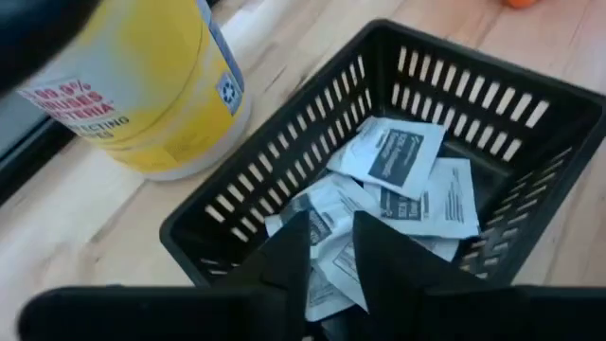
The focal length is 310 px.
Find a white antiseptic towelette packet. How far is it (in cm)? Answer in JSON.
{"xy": [388, 156], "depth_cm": 17.3}
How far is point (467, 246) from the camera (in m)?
0.152
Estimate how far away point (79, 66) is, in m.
0.127
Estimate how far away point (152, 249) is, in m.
0.196
